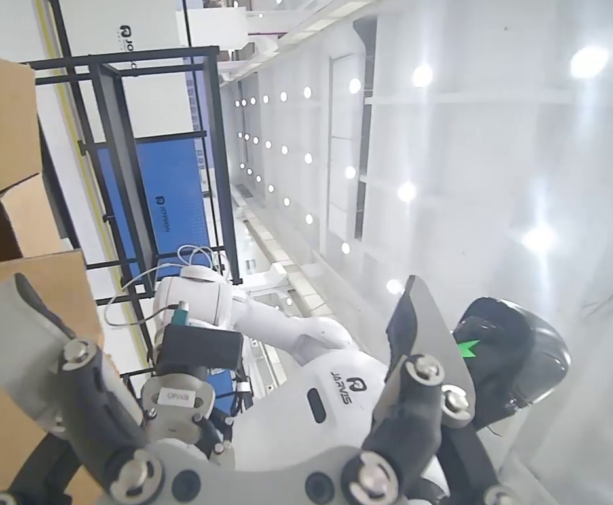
Q1. Would you say point column 262, row 224 is behind point column 555, row 193, depth-wise, from the camera's view?
A1. yes

Q2. Please report the distance between the lens and point column 116, row 14.
A2. approximately 2.2 m

Q3. checking depth order, point column 243, row 130 or point column 511, row 468 nearer the camera?
A3. point column 511, row 468

Q4. depth from camera for point column 471, row 155
A4. approximately 4.5 m

Q5. How far from the camera would you say point column 432, row 16 is?
A5. approximately 4.4 m

